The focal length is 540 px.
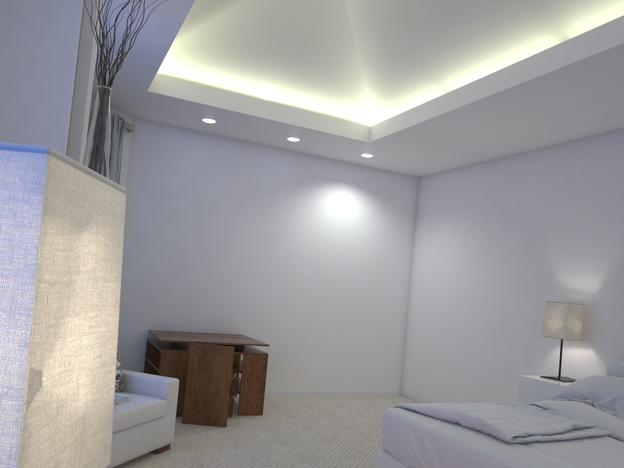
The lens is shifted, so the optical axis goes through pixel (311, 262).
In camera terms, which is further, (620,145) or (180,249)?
(180,249)

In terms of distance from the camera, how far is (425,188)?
6112 mm

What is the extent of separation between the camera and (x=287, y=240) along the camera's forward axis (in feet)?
18.1

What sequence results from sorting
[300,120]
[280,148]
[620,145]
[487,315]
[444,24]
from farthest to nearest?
[280,148]
[487,315]
[300,120]
[620,145]
[444,24]

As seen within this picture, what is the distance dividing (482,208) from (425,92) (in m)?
1.44

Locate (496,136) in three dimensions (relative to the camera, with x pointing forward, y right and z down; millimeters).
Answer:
(4465, 1525, -1044)

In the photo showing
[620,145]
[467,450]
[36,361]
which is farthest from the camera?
[620,145]

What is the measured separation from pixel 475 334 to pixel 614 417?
7.44 ft

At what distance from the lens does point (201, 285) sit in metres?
5.14

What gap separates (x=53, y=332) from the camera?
1.49 ft

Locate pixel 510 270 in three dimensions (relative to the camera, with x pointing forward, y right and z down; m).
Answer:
(4.84, 1.78, 0.07)

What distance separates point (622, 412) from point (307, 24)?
11.3 ft

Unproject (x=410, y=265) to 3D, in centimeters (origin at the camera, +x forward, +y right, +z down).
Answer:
(618, 113, 3)

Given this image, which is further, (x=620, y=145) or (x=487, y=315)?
(x=487, y=315)

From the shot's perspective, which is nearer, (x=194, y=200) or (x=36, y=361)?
(x=36, y=361)

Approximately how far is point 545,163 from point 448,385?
2.32 meters

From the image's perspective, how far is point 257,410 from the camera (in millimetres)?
4576

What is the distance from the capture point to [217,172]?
522 centimetres

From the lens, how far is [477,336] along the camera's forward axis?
5126 millimetres

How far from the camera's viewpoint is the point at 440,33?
12.2 feet

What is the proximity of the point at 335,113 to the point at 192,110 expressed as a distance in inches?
50.8

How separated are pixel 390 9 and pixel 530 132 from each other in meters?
1.47

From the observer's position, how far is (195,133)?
5.12 meters
